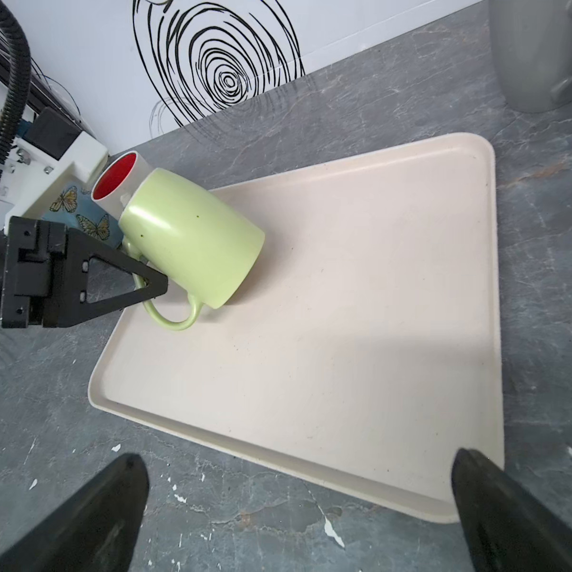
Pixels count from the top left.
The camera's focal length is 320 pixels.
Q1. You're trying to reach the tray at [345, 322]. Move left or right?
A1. right

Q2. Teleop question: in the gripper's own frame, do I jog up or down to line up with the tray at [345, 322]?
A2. down

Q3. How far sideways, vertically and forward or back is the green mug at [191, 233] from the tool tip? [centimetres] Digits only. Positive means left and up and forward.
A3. (8.7, 0.8, 18.0)

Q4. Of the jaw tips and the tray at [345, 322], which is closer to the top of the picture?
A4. the tray at [345, 322]

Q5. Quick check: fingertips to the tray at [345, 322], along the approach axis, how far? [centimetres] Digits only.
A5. 14.9

